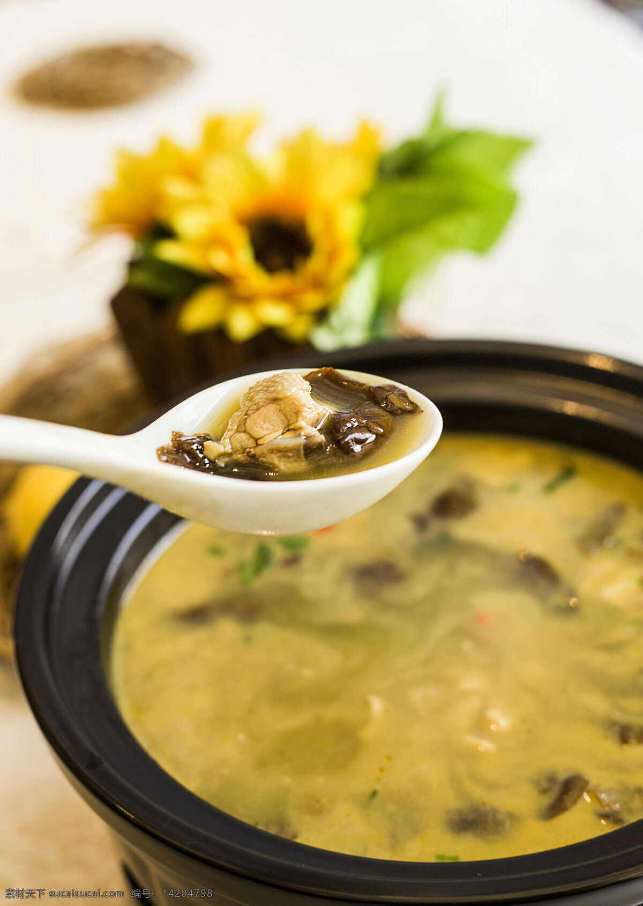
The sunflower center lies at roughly 53.4 centimetres from the camera.
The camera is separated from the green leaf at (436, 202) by 53.4 centimetres.
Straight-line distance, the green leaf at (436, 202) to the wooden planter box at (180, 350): 11.8 centimetres.
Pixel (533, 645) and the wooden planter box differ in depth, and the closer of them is pixel (533, 645).
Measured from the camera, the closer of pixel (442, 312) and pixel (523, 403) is pixel (523, 403).
